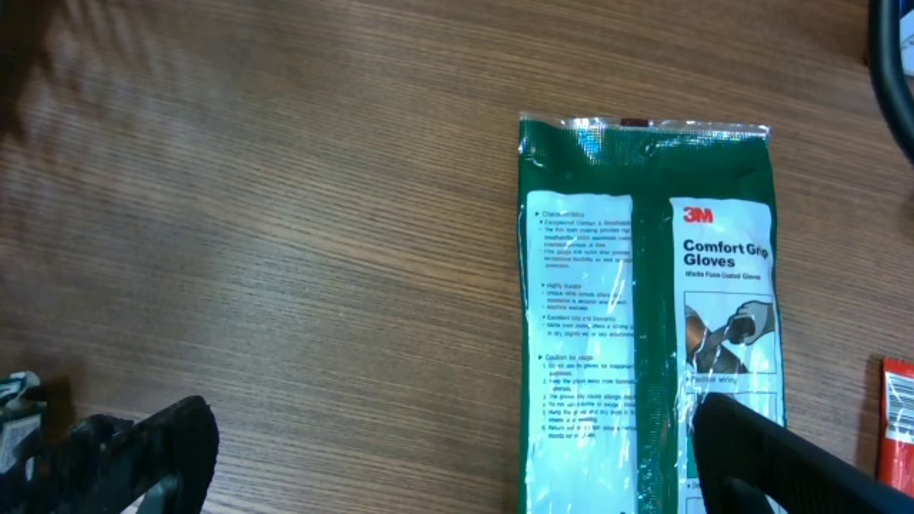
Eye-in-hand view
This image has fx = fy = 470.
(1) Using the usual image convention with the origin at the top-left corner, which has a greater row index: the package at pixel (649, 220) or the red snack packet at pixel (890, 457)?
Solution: The red snack packet.
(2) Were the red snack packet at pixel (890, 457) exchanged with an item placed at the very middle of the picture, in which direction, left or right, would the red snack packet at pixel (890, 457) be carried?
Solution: Left.
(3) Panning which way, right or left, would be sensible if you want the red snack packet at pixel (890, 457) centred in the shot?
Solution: Right.
